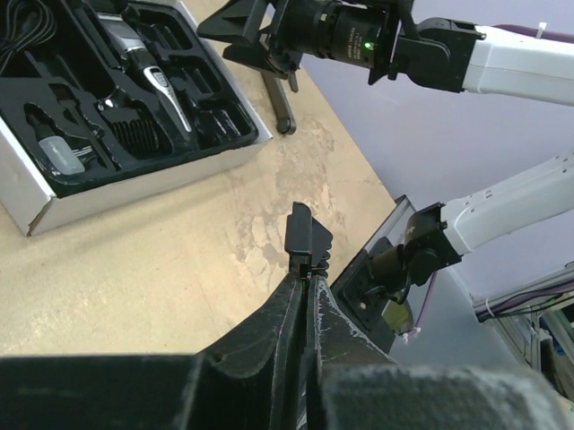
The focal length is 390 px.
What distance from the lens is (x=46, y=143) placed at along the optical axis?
0.974 ft

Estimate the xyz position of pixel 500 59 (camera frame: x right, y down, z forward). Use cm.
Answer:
(20.4, -14.9, 34.8)

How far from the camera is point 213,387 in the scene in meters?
0.04

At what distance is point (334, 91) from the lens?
0.82m

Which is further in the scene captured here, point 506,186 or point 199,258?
point 506,186

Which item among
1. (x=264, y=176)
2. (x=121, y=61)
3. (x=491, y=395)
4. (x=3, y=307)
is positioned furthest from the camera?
(x=264, y=176)

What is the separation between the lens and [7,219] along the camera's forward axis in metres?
0.31

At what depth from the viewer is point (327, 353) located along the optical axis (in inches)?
2.85

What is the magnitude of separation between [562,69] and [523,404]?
421mm

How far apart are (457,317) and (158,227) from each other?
610 millimetres

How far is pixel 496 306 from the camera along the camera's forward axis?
30.65 inches

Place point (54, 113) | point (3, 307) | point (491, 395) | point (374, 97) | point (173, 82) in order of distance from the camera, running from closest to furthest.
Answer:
point (491, 395)
point (3, 307)
point (54, 113)
point (173, 82)
point (374, 97)

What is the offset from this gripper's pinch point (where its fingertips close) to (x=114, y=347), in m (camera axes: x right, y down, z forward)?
(-0.141, 0.078, 0.164)

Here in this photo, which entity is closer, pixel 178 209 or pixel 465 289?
pixel 178 209

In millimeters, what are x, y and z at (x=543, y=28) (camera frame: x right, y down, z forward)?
(261, -191, 365)

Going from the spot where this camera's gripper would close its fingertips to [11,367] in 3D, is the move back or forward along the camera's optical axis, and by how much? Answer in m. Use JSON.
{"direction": "back", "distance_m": 0.113}

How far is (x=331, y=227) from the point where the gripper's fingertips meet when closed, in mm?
448

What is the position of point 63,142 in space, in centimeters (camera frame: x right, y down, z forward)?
(-16.7, -5.4, 30.7)

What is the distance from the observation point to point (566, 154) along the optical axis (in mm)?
407

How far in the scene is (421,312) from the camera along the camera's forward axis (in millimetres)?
639

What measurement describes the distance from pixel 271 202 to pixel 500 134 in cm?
47.2

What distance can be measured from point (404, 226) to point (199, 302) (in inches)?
20.01

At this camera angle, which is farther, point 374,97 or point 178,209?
point 374,97

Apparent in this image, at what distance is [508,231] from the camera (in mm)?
449

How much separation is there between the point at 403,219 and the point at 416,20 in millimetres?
379

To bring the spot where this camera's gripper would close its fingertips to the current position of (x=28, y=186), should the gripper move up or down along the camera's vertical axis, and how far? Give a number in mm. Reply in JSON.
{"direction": "up", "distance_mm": 45}

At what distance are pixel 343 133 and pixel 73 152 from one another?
558mm
